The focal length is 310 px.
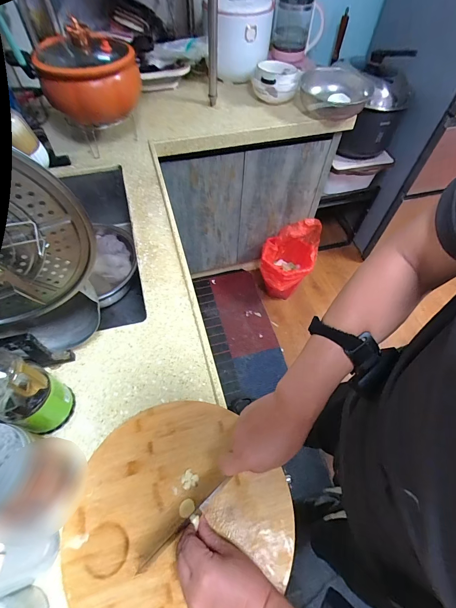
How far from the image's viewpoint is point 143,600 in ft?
1.30

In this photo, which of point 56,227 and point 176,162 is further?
point 176,162

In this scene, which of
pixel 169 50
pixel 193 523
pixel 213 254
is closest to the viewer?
pixel 193 523

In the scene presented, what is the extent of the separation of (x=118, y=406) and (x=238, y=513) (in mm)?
261

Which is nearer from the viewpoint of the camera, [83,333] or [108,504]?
[108,504]

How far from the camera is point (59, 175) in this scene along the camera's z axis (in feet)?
2.98

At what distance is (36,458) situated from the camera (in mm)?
401

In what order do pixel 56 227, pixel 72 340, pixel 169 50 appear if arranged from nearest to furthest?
pixel 56 227
pixel 72 340
pixel 169 50

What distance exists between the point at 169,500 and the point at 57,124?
123.9 cm

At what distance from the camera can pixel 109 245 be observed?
92.7 cm

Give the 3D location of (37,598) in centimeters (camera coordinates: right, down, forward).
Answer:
(-24.5, 37.8, 39.5)

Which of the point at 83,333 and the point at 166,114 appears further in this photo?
the point at 166,114

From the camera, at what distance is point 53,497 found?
443mm

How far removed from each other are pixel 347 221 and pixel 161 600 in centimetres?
186.3

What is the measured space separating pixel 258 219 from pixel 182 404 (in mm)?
1184

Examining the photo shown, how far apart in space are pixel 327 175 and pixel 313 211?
0.19 m

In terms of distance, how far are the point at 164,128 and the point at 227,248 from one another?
0.68m

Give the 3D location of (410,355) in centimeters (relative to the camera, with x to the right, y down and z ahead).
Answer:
(20.1, 5.7, 34.1)

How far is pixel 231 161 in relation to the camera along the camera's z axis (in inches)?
46.64

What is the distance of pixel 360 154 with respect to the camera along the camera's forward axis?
1385 millimetres

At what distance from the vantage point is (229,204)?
4.564ft

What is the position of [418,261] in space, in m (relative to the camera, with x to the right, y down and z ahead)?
(0.204, -0.045, 0.330)

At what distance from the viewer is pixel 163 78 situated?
1.14m
